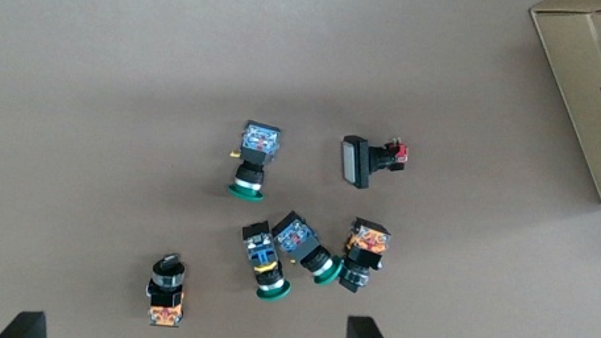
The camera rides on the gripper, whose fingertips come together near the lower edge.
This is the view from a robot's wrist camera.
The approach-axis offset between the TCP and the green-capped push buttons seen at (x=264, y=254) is 35.2 cm.
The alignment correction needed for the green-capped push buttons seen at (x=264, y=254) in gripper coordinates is 4.4 cm right and 9.8 cm down.
